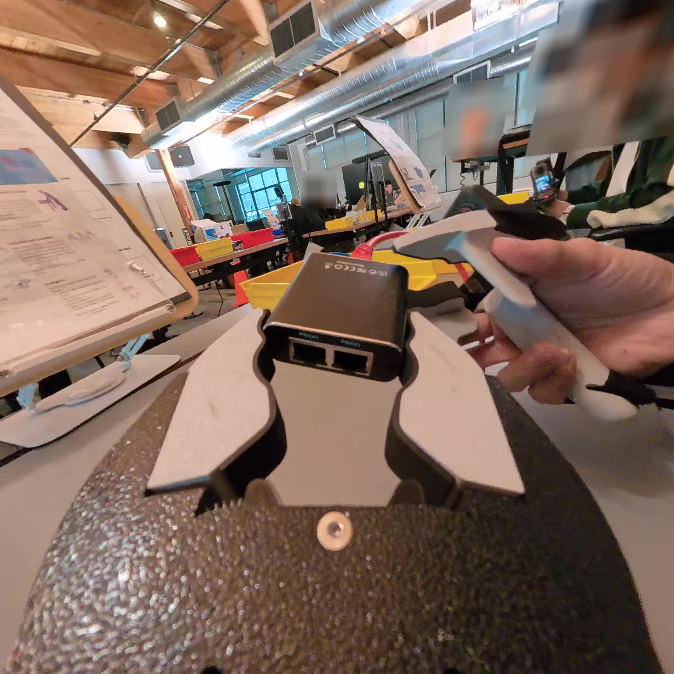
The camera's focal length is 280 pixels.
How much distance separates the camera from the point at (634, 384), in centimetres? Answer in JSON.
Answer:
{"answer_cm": 15.2}
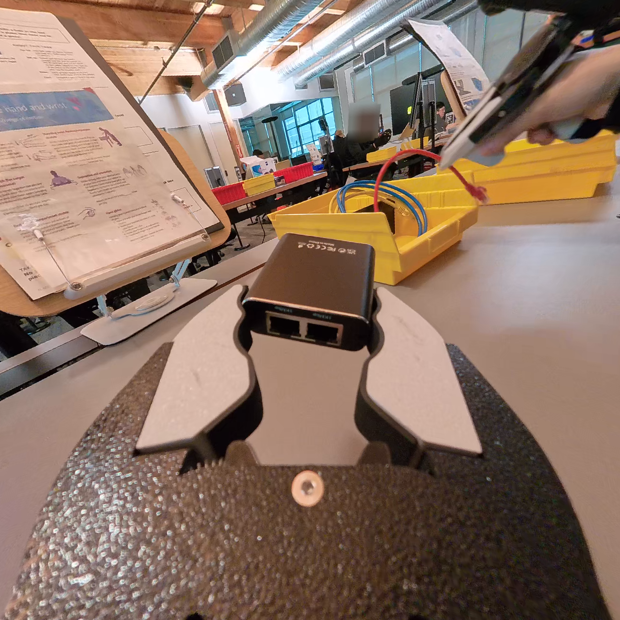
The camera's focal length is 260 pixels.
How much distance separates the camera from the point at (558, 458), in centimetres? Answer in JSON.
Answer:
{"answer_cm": 14.5}
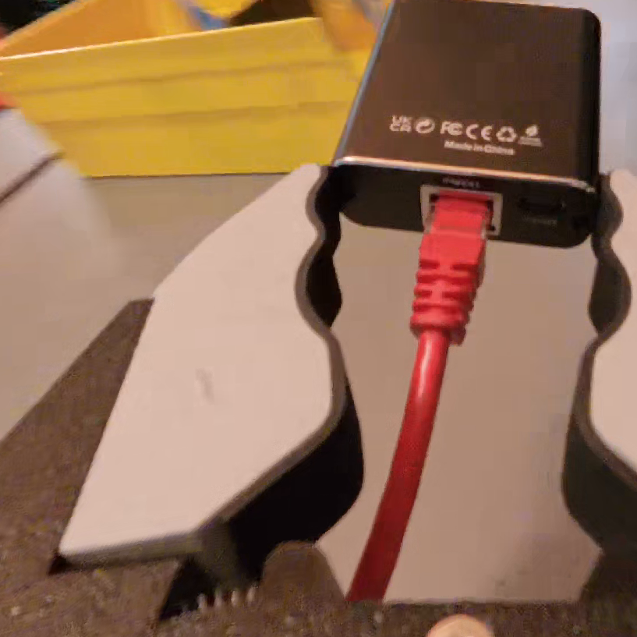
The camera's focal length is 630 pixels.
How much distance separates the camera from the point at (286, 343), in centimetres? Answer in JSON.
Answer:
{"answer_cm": 8.7}
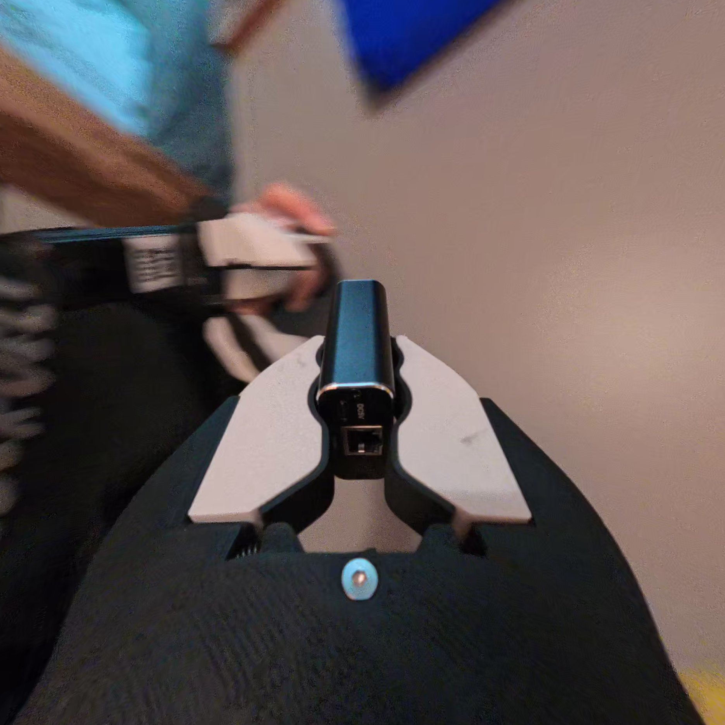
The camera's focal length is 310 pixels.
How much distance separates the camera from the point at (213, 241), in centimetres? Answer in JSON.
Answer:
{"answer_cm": 18.6}
